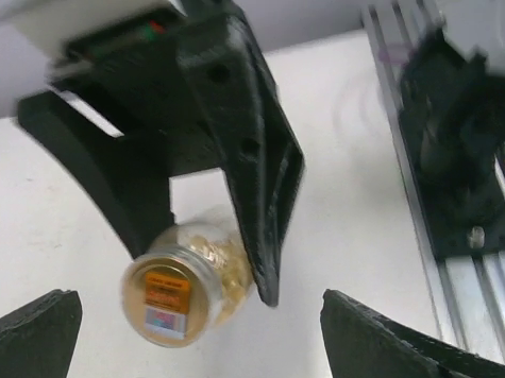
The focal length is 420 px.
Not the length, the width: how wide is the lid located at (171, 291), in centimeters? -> 3.8
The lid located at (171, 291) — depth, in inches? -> 6.3
